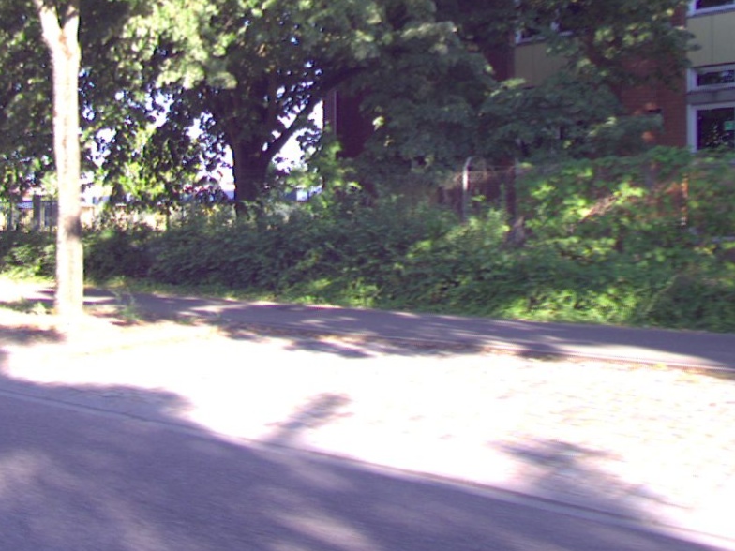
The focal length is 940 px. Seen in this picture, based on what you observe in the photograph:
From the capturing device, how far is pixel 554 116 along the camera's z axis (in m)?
17.2

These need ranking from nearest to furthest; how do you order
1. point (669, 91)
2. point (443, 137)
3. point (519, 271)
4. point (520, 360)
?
point (520, 360) < point (519, 271) < point (443, 137) < point (669, 91)

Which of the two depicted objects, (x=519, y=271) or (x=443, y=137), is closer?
(x=519, y=271)

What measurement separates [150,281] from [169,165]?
831 centimetres

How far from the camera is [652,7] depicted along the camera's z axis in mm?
18377

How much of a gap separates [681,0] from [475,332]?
395 inches

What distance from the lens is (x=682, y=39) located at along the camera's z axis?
19881 millimetres

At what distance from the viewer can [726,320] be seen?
1196cm

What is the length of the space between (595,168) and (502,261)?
2205mm

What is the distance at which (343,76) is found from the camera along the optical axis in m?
20.9

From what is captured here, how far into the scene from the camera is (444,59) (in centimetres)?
1754

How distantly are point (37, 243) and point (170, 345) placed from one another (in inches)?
386

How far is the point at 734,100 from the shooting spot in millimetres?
23472

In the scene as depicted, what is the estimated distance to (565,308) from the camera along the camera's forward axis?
13073 mm

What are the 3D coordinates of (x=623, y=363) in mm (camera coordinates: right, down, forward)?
(2456, 812, 9742)

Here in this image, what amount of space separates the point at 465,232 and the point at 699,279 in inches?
136

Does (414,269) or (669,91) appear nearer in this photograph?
(414,269)

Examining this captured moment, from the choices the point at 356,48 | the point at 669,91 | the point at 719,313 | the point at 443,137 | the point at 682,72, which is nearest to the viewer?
the point at 719,313

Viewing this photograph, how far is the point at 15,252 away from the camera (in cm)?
1946

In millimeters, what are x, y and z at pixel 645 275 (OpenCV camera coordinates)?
(3517, -32, 12772)

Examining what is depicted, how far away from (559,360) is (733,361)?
156 centimetres

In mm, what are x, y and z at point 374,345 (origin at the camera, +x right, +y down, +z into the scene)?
(53, 778, 11140)
